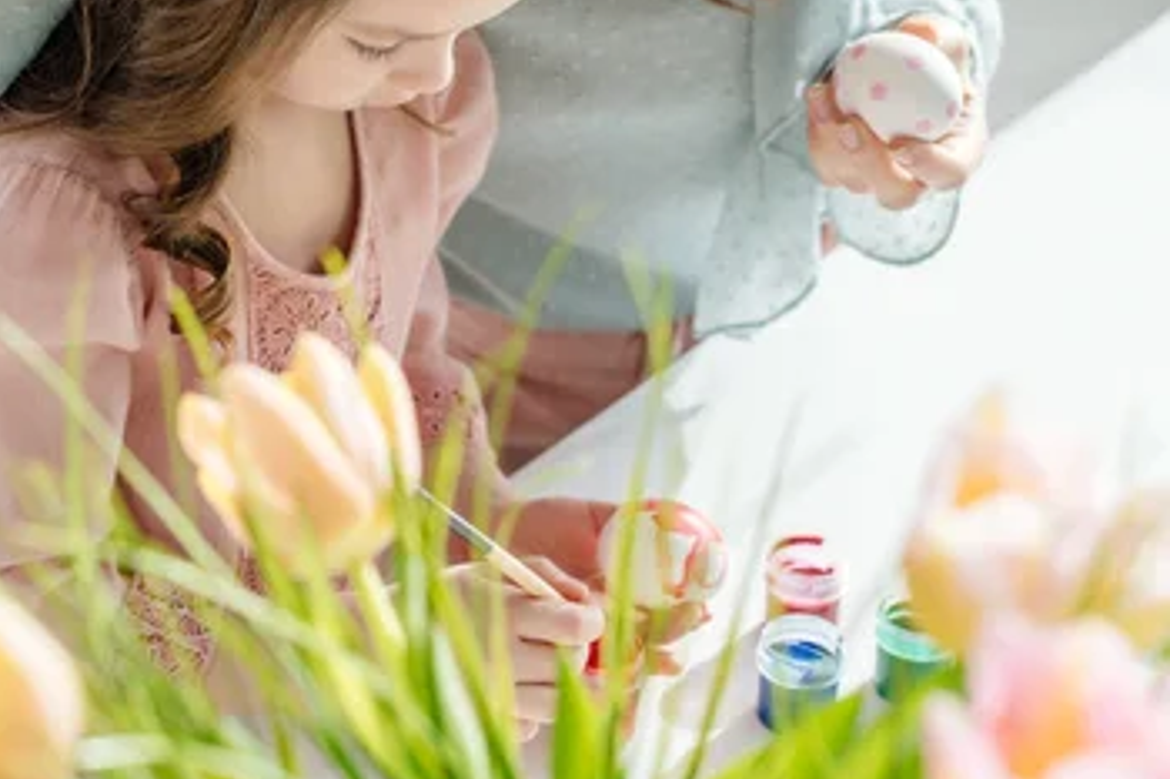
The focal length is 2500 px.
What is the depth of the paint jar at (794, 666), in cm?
98.4
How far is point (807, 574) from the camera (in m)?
1.014
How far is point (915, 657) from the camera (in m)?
0.970
